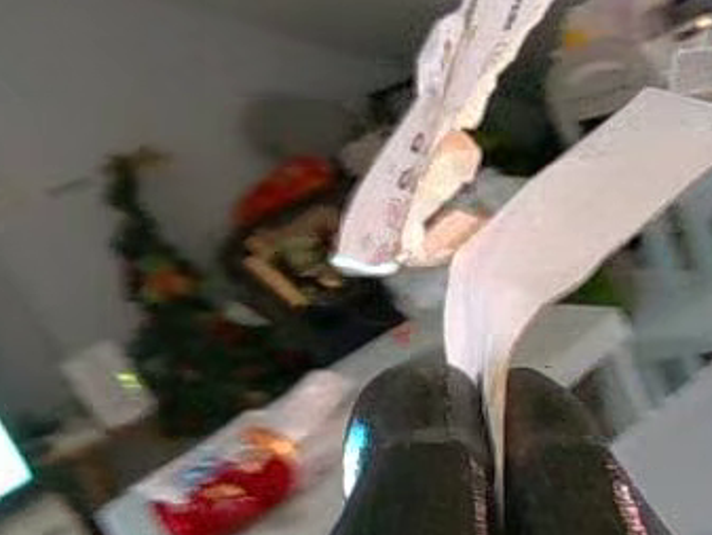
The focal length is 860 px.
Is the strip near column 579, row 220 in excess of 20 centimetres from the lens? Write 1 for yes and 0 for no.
0
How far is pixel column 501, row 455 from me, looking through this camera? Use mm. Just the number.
77
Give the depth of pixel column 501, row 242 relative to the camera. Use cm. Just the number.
10.5
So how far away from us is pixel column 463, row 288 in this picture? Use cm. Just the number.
10.5
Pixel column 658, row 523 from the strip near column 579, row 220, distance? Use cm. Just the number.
4.6
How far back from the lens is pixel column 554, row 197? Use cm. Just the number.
10.8
